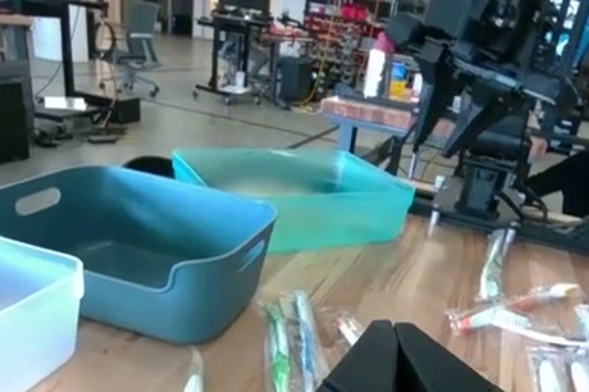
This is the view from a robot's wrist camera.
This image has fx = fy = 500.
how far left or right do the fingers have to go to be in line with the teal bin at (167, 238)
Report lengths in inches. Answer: left by 7.3 in
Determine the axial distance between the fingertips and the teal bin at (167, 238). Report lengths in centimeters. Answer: 36.6 cm
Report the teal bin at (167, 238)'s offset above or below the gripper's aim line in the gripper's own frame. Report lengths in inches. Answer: down by 3.3 in
